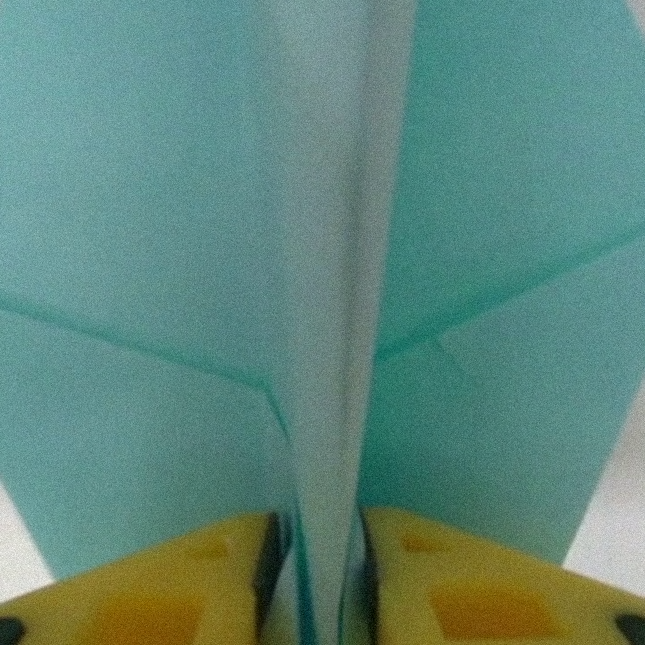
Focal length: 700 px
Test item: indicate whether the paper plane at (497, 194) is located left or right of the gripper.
Right
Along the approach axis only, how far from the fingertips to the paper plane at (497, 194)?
3.3 centimetres
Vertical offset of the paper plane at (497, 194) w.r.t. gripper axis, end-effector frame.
3.8 centimetres up
